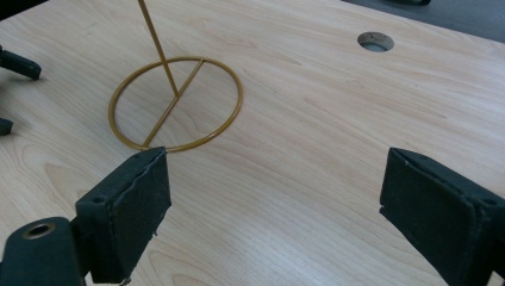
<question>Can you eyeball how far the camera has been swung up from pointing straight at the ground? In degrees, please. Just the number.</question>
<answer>36</answer>
